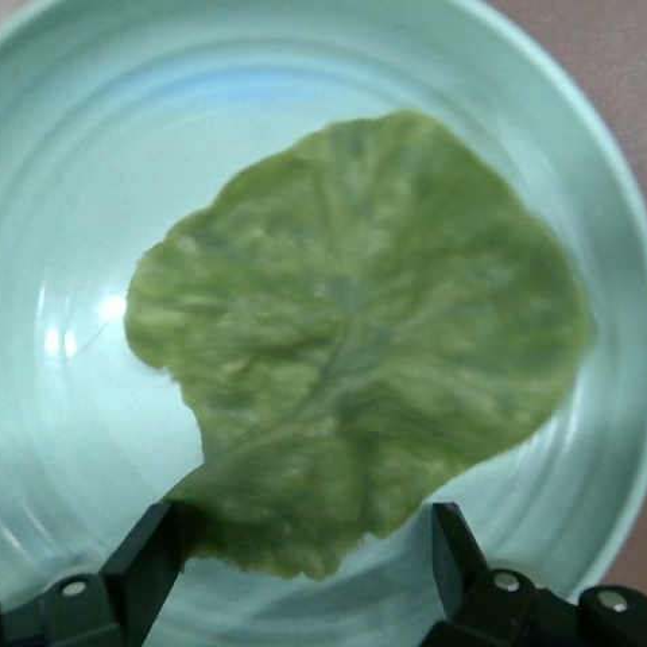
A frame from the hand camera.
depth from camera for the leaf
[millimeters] 146 mm
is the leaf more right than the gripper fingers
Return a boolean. True
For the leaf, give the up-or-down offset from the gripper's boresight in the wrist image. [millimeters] Up: 62 mm
